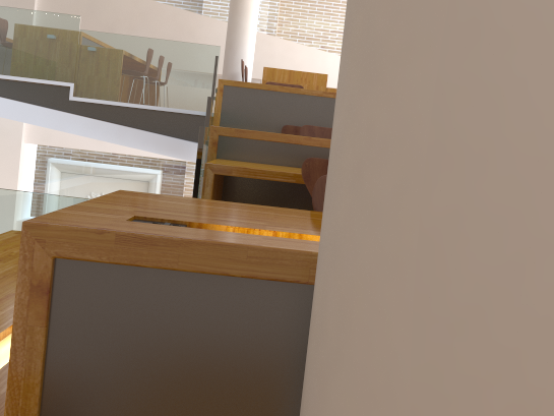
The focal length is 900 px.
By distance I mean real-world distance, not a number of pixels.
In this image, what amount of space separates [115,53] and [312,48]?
16.7ft

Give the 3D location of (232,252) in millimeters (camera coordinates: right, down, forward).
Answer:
(-66, 66, 1342)

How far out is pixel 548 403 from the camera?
0.90 metres

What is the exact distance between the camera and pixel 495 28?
0.88 meters

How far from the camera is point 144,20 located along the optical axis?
14766 millimetres

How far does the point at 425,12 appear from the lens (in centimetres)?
92

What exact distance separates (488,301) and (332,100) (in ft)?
23.2

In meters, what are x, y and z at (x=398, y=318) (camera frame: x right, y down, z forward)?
(0.13, 0.12, 0.93)

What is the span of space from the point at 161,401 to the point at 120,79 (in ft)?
30.7

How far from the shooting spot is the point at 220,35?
14774 mm

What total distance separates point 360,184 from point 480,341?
21 cm

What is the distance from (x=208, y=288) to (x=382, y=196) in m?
0.48

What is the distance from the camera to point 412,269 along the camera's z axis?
925 mm

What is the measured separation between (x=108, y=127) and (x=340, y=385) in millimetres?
9749

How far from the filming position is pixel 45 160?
49.9ft

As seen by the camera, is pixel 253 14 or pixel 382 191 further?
pixel 253 14

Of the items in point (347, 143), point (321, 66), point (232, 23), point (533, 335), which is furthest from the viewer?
point (321, 66)

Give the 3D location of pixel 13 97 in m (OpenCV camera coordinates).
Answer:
(-3.06, -1.29, 10.71)

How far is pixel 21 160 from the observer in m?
14.9

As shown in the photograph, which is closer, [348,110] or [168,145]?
[348,110]

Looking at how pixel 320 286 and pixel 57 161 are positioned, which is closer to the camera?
pixel 320 286

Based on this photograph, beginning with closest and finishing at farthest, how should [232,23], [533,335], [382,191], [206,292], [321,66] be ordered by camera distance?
[533,335] → [382,191] → [206,292] → [232,23] → [321,66]

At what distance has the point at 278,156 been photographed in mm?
5094
